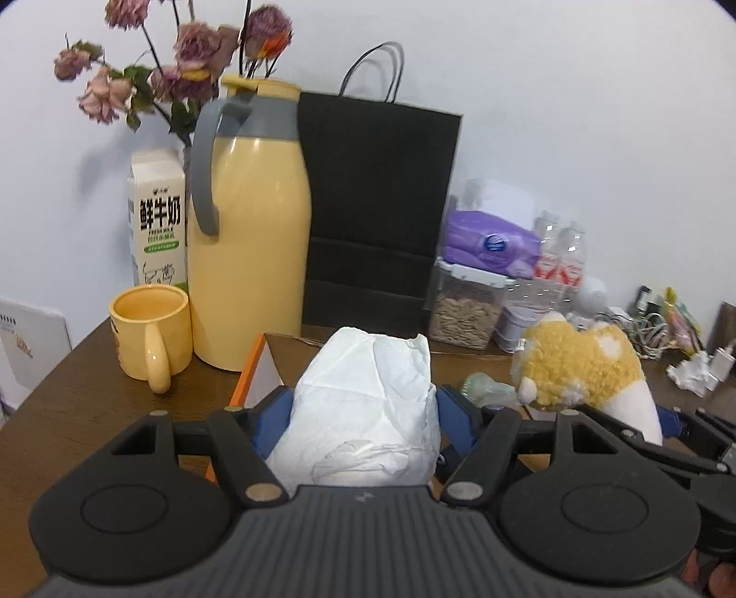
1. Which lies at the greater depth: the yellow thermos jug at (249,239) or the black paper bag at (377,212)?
The black paper bag
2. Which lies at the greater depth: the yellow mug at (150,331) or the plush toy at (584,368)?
The yellow mug
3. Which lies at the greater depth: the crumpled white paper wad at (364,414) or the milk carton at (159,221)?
The milk carton
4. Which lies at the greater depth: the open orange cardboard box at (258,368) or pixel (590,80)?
Pixel (590,80)
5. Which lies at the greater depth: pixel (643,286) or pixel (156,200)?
Pixel (643,286)
